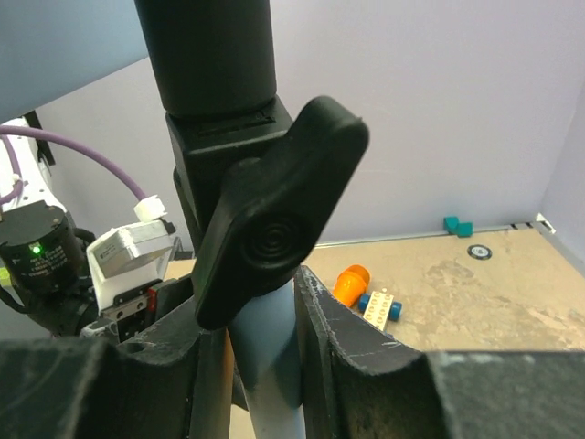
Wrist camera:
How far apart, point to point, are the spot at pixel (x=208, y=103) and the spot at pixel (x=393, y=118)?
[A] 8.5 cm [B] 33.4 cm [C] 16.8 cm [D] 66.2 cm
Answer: [D] 66.2 cm
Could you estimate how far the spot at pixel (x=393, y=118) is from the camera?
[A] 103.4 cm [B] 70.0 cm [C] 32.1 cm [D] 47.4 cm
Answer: [B] 70.0 cm
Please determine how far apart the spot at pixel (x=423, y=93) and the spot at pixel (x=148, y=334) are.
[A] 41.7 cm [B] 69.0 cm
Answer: [B] 69.0 cm
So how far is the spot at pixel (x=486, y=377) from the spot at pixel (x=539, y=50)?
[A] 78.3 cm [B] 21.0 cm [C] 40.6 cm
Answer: [A] 78.3 cm
